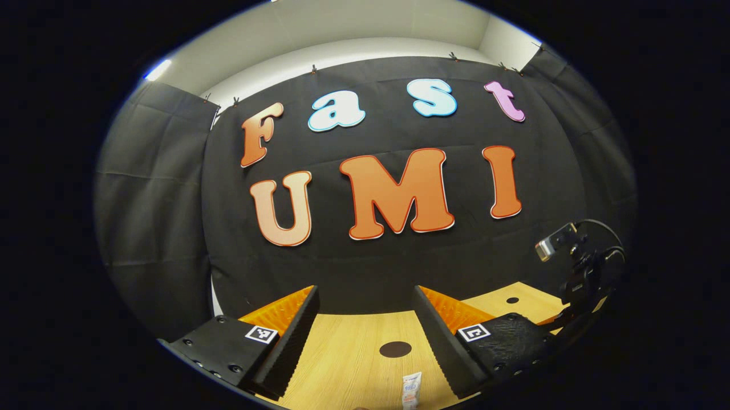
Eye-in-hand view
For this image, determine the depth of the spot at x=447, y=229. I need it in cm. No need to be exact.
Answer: 65
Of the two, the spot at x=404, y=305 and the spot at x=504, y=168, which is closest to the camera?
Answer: spot at x=504, y=168
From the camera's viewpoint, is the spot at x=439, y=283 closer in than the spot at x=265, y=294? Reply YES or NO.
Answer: YES
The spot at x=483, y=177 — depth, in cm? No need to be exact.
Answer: 62
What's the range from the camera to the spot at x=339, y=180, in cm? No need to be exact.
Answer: 72
